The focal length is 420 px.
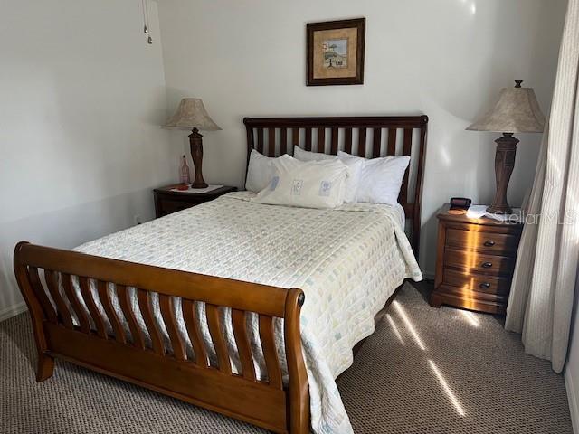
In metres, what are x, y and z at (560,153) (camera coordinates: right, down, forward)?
(1.25, -0.29, 1.93)

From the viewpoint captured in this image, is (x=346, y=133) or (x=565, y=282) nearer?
(x=565, y=282)

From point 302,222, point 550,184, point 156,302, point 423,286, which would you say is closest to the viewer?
point 156,302

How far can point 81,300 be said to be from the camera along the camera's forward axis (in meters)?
1.87

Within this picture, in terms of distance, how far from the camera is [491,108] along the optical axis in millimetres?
2488

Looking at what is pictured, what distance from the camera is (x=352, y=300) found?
1.92 meters

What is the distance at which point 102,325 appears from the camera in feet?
6.02

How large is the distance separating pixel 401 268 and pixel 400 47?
1.54 meters

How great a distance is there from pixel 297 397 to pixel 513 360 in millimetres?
1370

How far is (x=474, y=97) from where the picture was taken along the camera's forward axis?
9.21 ft

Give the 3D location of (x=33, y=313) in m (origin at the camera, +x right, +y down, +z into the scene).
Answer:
(-1.21, 0.46, 1.99)

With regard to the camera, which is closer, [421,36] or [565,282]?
[565,282]

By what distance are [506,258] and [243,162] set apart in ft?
7.26

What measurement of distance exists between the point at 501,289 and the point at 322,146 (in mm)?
1584

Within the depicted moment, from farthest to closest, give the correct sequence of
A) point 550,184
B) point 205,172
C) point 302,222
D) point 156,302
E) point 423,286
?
point 205,172, point 423,286, point 302,222, point 550,184, point 156,302

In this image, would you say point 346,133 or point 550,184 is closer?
point 550,184

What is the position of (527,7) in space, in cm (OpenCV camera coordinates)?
(146, -128, 256)

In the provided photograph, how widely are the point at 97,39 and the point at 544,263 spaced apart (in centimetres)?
331

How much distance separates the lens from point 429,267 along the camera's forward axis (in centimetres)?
318

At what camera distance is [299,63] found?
3.28 metres

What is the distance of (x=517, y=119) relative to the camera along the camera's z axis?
2342mm

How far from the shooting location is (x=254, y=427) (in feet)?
5.81

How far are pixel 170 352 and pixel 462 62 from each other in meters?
2.52
